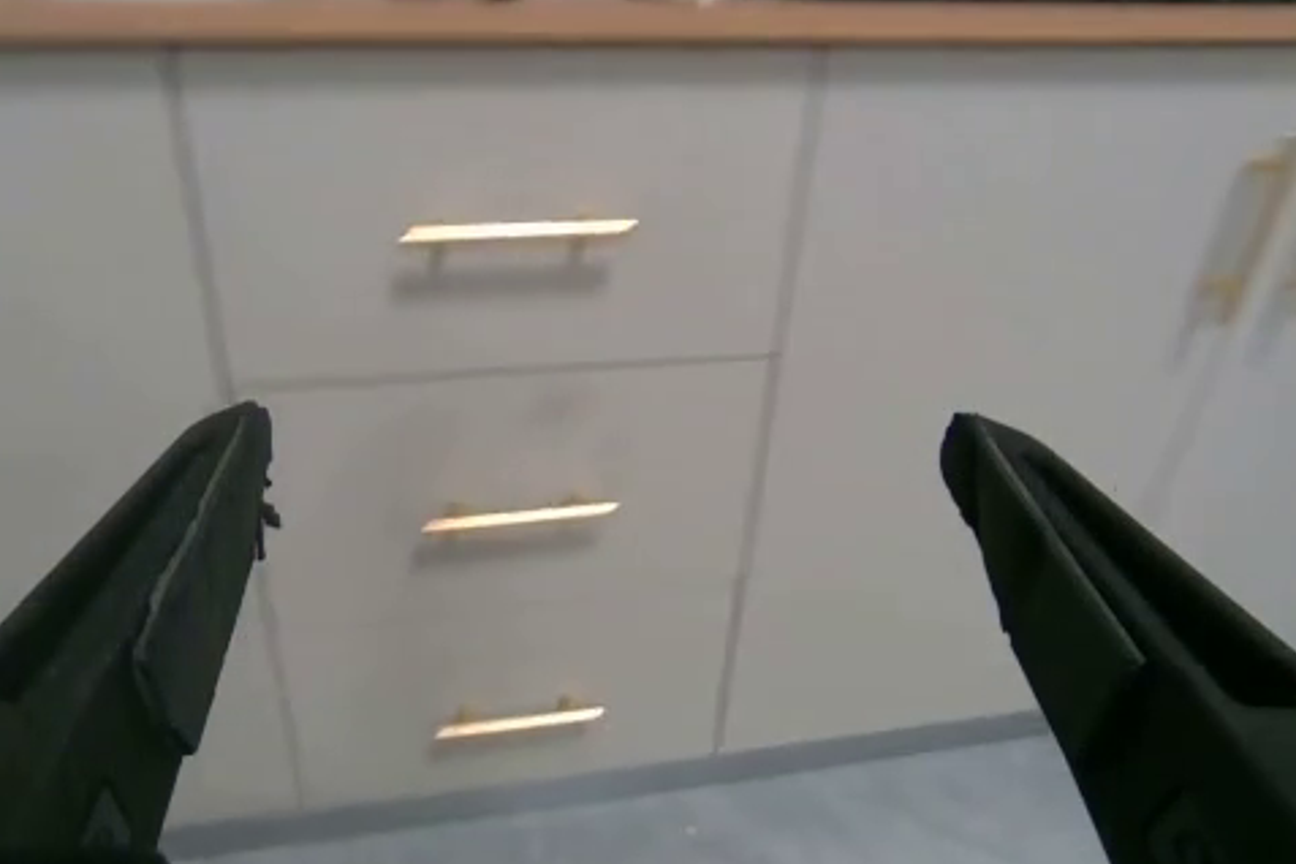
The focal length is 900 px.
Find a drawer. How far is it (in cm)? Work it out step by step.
Position in the image: (362, 145)
Edges: (206, 220), (790, 198)
Apparent span = sqrt((790 - 206)^2 + (220 - 198)^2) = 584 px
Real span ≈ 40.1 cm
Depth = focal length * real span / apparent span = 900 * 40.1 / 584 = 61.8 cm
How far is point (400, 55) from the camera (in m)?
0.542
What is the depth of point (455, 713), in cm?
85.5
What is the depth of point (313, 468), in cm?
68.2
